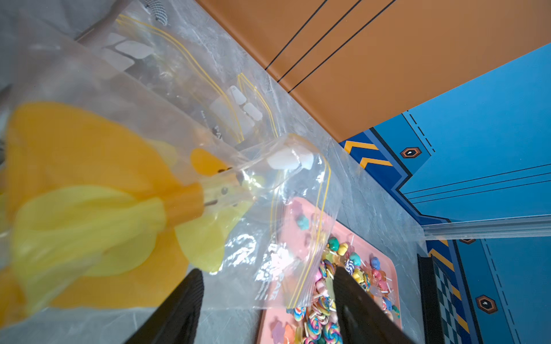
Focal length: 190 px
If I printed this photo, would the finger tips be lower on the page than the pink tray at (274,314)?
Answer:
No.
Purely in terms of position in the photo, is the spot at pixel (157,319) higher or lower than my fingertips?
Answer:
Lower.
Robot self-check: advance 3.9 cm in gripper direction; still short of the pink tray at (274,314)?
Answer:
Yes.
